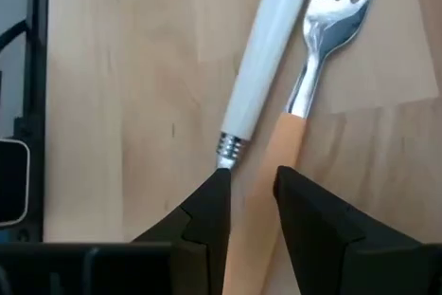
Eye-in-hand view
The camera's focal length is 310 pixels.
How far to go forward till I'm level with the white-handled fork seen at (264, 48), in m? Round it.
0.02 metres
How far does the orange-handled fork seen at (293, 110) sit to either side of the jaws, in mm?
13 millimetres right
